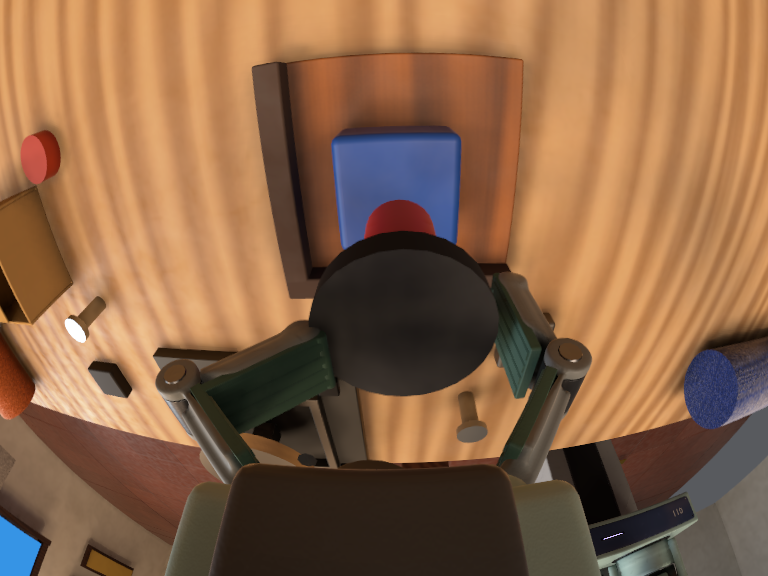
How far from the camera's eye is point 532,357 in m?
0.098

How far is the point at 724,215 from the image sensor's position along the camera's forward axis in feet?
0.857

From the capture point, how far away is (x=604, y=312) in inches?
13.31

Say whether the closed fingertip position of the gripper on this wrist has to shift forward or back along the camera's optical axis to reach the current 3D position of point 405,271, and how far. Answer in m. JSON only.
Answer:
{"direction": "back", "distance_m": 0.041}

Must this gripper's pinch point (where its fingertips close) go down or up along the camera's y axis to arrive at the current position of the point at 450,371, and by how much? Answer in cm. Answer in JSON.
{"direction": "down", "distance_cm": 2.1}

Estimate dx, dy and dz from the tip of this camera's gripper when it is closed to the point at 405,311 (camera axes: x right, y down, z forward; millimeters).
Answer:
(6, -1, -33)

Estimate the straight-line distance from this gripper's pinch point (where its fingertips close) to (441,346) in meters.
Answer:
0.033

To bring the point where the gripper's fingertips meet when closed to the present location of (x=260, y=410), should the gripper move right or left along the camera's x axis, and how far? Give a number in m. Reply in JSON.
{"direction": "left", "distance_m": 0.040}

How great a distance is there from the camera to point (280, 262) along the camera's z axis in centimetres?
31.3

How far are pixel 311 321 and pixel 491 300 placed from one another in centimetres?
5.5

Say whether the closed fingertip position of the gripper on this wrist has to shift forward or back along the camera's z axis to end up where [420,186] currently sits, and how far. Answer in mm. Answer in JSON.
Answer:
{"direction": "forward", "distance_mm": 79}

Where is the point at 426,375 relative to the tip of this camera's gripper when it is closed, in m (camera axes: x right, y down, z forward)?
(0.014, 0.023, -0.018)

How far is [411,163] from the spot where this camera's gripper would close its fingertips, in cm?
11.1

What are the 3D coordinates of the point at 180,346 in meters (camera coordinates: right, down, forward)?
(-0.252, 0.073, 0.380)

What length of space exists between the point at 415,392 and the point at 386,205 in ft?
0.282

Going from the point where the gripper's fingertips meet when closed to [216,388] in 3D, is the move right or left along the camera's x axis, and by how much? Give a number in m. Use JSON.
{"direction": "left", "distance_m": 0.048}

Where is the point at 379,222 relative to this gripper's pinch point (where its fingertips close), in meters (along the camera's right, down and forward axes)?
(-0.003, -0.035, 0.011)

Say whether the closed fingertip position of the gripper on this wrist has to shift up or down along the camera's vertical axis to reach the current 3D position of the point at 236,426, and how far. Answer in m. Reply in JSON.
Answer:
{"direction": "down", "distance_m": 0.036}

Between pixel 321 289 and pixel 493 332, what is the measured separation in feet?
0.180

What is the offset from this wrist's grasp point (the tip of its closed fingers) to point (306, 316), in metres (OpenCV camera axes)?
(-0.079, 0.021, 0.211)
